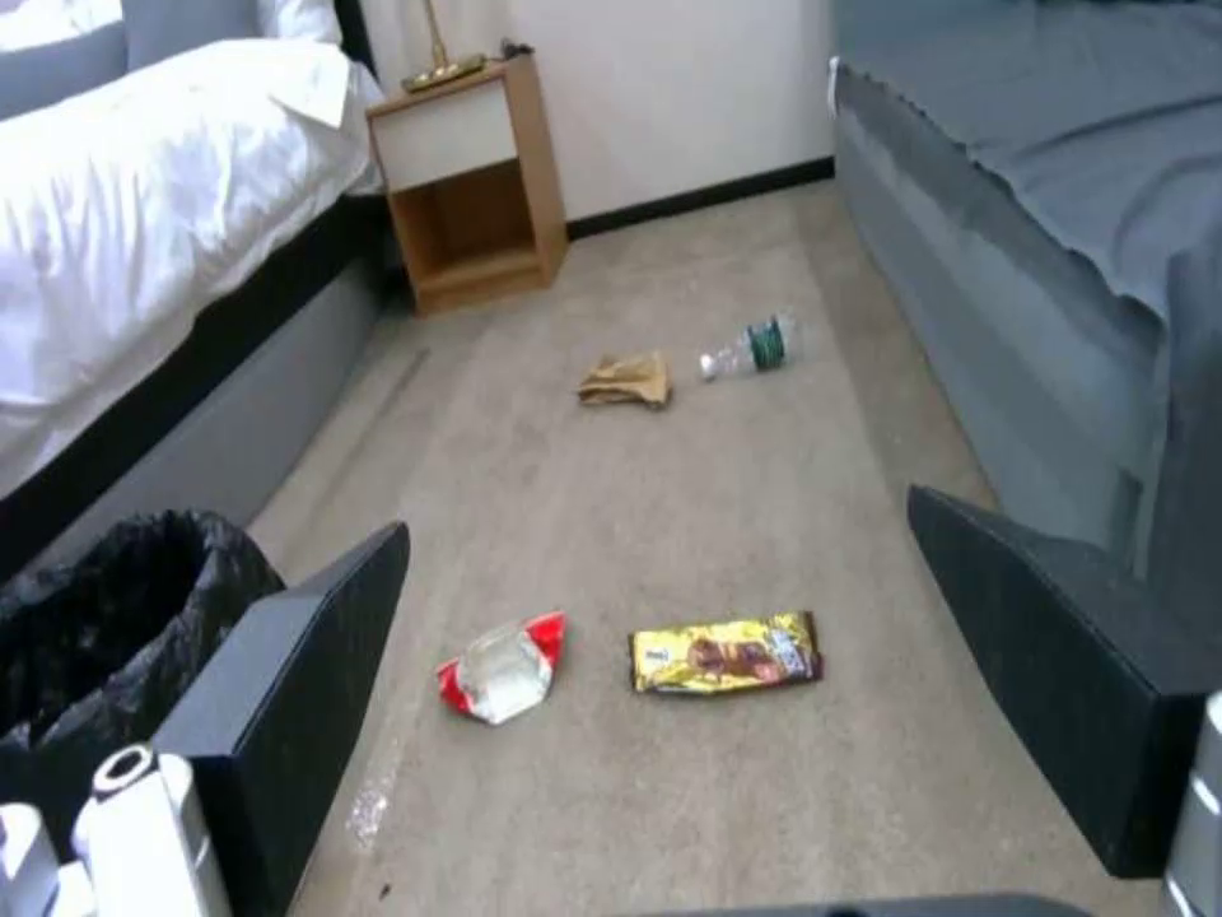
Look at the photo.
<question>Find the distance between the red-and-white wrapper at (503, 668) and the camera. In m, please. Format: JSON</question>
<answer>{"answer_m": 0.714}</answer>
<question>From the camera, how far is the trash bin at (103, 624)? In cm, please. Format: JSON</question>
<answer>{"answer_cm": 61.7}</answer>
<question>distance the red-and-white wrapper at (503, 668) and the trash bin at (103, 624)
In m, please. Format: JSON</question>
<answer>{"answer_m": 0.397}</answer>
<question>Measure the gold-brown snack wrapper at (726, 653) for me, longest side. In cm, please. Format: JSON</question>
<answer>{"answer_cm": 20.0}</answer>
